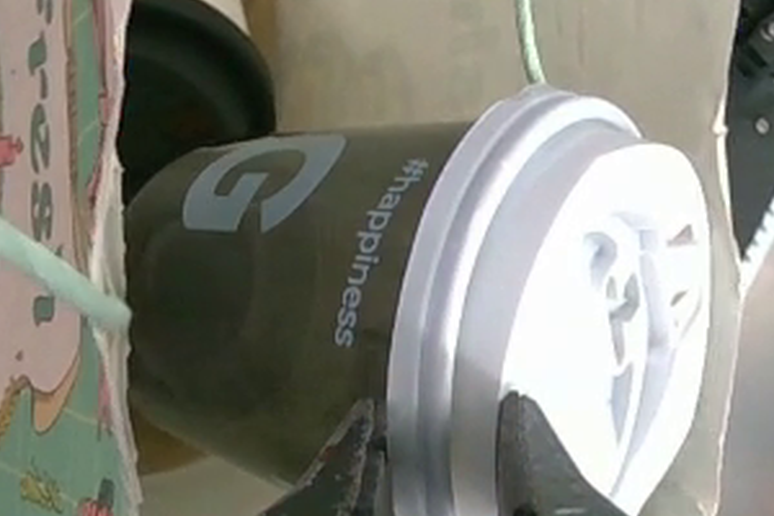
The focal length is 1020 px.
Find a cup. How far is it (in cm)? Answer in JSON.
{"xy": [434, 272], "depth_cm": 14.4}
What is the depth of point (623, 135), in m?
0.169
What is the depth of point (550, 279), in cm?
15.1
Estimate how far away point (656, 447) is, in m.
0.193
